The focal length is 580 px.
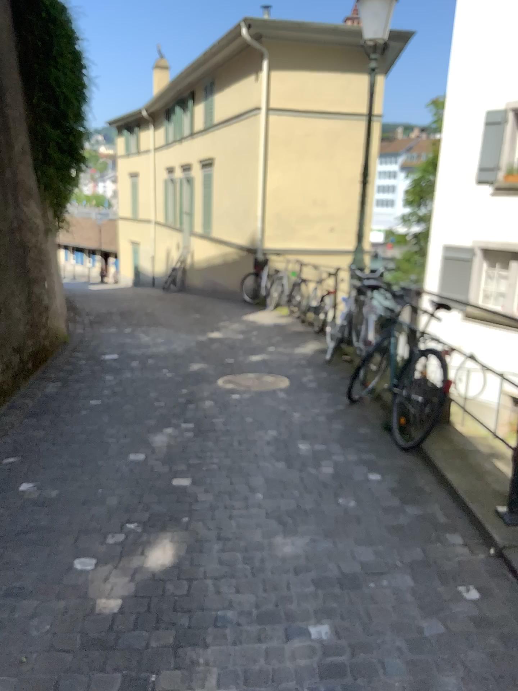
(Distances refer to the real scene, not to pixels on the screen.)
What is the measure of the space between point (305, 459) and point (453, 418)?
1.26 m

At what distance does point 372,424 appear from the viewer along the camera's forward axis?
444 centimetres

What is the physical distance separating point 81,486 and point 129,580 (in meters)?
1.04

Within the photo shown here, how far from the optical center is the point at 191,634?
2.07 metres

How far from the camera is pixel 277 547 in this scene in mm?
2639

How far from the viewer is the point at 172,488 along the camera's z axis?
3.27 meters

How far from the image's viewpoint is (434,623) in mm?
2115

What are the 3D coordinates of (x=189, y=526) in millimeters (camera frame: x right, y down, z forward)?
(-347, 891, 2842)

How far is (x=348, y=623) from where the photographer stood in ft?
6.96

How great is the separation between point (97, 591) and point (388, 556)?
1236 millimetres

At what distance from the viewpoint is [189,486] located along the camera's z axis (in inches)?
130

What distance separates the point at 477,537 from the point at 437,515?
247 mm

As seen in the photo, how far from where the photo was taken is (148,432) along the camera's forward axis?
13.9 ft

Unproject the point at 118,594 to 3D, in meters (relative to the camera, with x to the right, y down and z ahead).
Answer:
(-0.56, 0.99, 2.30)

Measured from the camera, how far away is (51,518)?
2928 mm

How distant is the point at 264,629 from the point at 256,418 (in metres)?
2.50

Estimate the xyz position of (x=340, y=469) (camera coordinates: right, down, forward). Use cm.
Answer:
(48, 77, 354)
